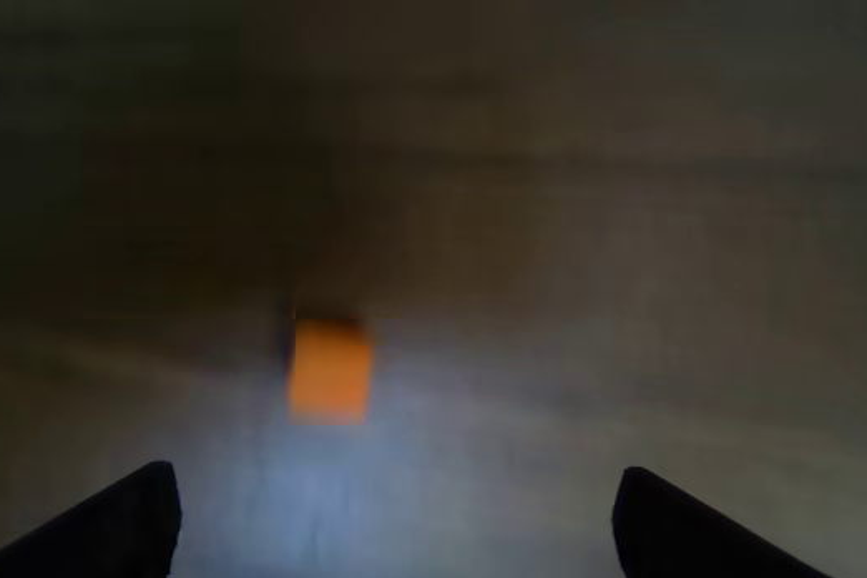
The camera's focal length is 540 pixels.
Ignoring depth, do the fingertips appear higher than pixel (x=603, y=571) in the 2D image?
Yes.
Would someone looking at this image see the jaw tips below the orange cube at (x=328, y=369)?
Yes.
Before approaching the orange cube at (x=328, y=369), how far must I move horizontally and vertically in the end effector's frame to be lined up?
2.6 centimeters left, then 2.5 centimeters down.
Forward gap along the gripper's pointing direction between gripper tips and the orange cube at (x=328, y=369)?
Approx. 7.7 centimeters.
